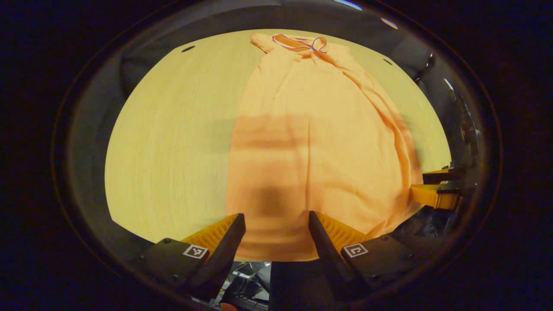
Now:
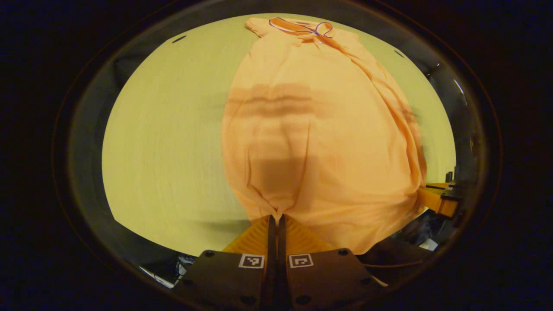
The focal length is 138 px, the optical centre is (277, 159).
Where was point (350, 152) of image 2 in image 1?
[348, 142]
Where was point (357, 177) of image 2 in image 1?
[357, 163]
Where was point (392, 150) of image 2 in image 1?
[384, 143]
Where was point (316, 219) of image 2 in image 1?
[328, 202]
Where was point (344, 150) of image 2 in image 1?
[343, 141]
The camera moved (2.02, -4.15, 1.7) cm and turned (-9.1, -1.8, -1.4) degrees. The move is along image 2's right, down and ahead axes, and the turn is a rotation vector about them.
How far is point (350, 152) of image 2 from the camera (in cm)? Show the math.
Same point in image 1: (348, 142)
Lens distortion: too large to triangulate
Depth ≈ 14.6 cm
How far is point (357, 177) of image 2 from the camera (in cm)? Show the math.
Same point in image 1: (357, 163)
Lens distortion: too large to triangulate
Depth ≈ 14.7 cm
